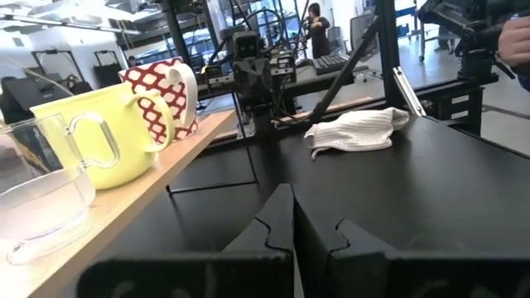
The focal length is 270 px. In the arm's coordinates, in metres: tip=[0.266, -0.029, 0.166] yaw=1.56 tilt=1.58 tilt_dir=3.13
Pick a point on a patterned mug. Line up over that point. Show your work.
Patterned mug: at (166, 75)
Where the gripper would land: below the image
Offset right in the image: about -0.127 m
Offset up in the image: about 0.256 m
Image right, in the arm's axes = (cos(yaw), sin(yaw)) = (cos(1.56), sin(1.56)) = (0.011, 1.000)
Image up, in the arm's axes = (-sin(yaw), cos(yaw)) = (-1.000, 0.011)
Move = offset right * image right + offset up * image up = -0.127 * (0.011, 1.000) + 0.256 * (-1.000, 0.011) = (-0.257, -0.124) m
New position = tip + move = (0.266, -0.029) + (-0.257, -0.124) = (0.009, -0.153) m
Distance to move = sqrt((-0.257)^2 + (-0.124)^2) = 0.285 m
Already lined up (within 0.02 m)? 0.285 >= 0.02, so no
